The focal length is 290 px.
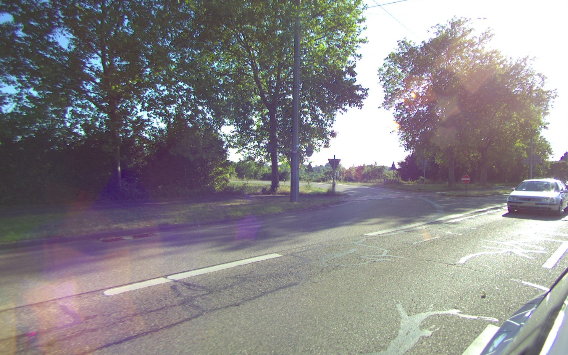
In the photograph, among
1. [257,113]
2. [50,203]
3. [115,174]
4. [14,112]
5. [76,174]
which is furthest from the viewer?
[257,113]

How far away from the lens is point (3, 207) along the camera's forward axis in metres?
11.6

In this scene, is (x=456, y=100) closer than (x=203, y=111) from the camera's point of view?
No

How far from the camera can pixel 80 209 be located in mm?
11736

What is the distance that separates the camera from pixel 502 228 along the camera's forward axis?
27.2 ft

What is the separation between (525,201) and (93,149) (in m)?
20.0

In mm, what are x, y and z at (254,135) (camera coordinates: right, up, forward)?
(-1922, 2846, 22221)

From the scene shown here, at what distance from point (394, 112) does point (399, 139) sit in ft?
18.1

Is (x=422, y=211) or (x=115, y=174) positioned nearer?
(x=422, y=211)

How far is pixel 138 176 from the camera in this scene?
1913cm

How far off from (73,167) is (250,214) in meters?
9.83

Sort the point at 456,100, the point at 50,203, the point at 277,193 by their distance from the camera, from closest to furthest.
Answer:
the point at 50,203 < the point at 277,193 < the point at 456,100

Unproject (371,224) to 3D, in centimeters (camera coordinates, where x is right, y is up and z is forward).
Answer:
(281, -149, 904)

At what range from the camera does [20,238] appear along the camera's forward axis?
618 centimetres

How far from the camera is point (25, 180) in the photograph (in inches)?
500

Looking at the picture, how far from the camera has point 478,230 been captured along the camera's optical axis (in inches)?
313

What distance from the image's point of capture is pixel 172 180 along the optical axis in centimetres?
2128

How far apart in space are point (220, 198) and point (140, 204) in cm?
487

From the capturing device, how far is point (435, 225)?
29.0 feet

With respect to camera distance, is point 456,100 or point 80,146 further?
point 456,100

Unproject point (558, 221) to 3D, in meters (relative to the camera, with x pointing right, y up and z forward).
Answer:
(9.24, -1.50, 9.74)

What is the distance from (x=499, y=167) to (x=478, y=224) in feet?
265

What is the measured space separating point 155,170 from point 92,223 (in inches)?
564
